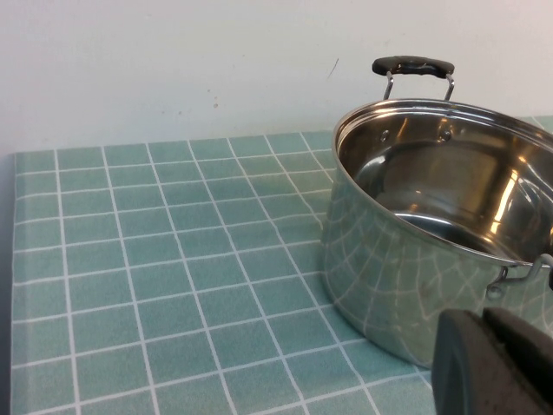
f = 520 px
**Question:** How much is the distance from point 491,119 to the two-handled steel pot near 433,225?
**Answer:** 11.8 cm

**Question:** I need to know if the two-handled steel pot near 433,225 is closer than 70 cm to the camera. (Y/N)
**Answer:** Y

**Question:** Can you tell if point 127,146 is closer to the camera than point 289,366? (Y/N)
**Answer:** N

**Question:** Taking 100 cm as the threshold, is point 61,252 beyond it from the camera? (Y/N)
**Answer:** N

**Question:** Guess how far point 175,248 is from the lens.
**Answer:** 48.7 cm

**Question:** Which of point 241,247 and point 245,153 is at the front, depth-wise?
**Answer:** point 241,247

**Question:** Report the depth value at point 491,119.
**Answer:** 49.8 cm

